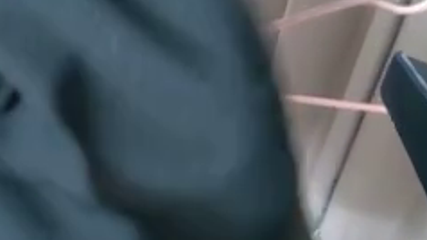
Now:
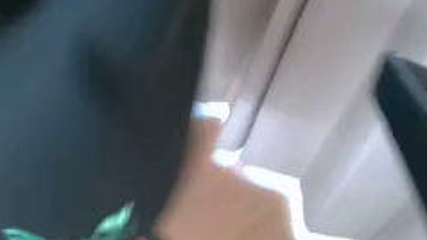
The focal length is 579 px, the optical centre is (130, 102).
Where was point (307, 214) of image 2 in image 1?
out of view
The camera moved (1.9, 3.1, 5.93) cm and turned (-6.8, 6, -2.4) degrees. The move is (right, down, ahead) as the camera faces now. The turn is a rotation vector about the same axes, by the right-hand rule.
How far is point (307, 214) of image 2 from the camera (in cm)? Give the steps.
Same point in image 1: out of view, so can't triangulate
Depth ≈ 123.1 cm
